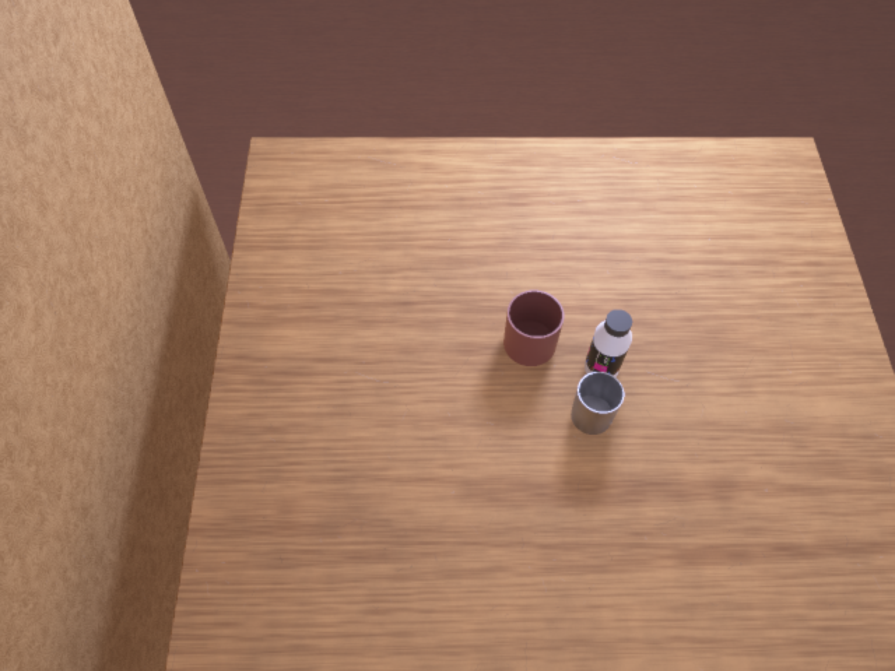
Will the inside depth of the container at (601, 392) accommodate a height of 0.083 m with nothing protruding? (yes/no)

No

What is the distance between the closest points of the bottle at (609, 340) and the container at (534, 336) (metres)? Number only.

0.039

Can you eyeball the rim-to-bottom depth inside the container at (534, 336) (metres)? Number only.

0.068

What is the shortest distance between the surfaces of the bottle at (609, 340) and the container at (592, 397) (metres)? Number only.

0.022

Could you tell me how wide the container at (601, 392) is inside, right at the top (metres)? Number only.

0.050

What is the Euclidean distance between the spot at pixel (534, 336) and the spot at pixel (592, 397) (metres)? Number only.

0.111

